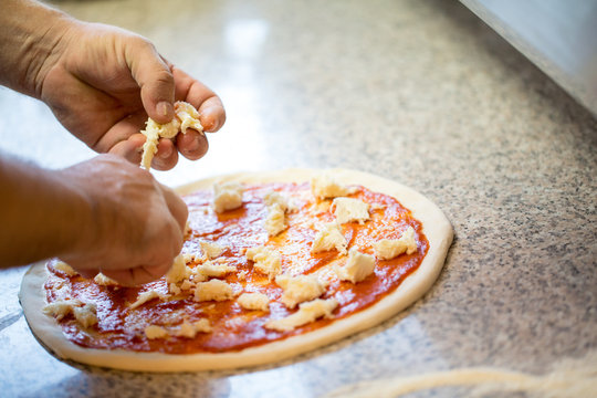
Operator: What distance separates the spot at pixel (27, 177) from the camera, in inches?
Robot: Approx. 20.9 in
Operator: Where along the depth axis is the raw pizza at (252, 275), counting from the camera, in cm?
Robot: Approx. 65.2 cm
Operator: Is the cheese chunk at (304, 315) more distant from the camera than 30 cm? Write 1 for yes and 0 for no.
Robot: 1
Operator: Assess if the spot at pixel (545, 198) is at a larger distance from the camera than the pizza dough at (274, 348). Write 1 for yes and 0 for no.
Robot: 1
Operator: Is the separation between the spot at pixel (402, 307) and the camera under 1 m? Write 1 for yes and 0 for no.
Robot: 1
